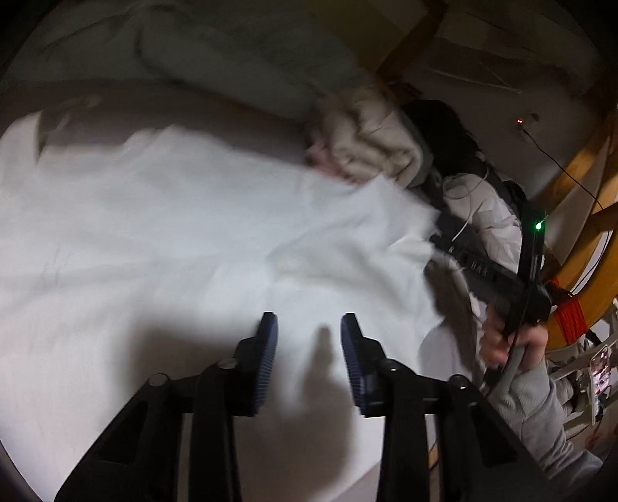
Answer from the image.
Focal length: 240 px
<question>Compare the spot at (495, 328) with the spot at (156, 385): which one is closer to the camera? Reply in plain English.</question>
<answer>The spot at (156, 385).</answer>
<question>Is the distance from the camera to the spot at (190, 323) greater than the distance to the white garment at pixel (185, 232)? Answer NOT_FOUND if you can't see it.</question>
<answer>no</answer>
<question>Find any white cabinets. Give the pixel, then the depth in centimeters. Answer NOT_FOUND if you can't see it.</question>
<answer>NOT_FOUND</answer>
